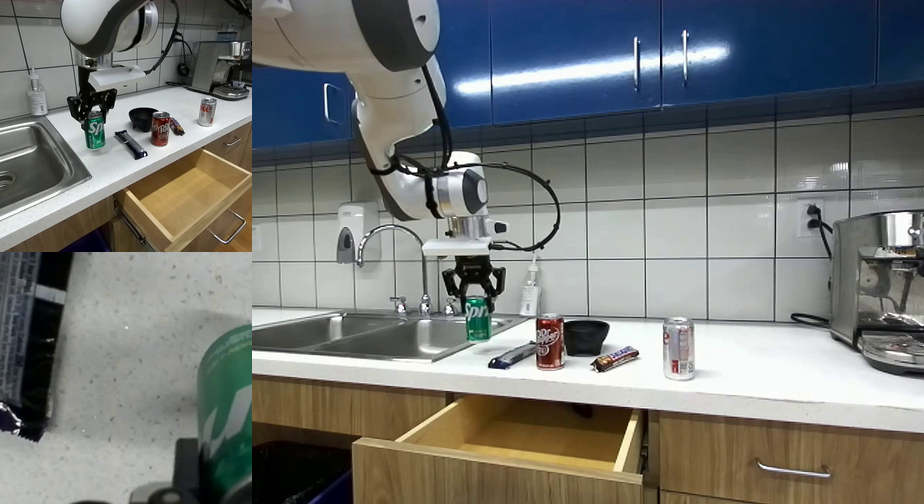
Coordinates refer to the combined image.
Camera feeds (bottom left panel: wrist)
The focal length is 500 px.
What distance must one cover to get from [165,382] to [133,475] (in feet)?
0.20

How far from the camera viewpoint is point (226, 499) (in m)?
0.12

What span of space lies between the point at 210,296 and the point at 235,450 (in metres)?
0.12

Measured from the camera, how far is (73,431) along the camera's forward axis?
0.911 feet

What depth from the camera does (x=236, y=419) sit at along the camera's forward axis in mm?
141

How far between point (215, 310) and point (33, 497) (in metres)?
0.16

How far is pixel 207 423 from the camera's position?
0.16 m

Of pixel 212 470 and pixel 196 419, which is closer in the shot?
pixel 212 470

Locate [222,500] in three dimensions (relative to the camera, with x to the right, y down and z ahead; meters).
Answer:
(0.025, 0.032, 0.124)

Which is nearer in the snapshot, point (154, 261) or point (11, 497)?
point (154, 261)

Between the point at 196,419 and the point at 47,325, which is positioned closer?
the point at 47,325

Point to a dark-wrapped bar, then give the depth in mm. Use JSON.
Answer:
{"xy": [22, 287], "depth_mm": 226}

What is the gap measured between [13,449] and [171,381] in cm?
10.0

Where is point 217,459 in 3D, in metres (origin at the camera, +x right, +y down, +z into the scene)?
(0.025, 0.023, 0.134)

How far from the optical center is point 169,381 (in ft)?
0.84

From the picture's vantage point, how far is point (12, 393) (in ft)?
0.83

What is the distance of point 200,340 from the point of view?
9.66 inches

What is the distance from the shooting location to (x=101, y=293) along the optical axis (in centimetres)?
24.3
